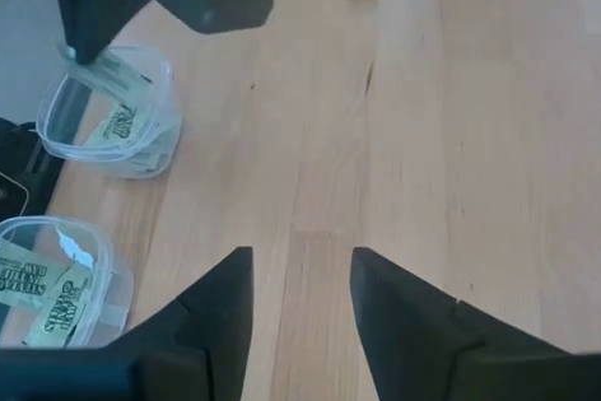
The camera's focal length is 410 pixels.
- How far are the fingers' ends from the pale green packet at (19,273)?
- about 20.5 cm
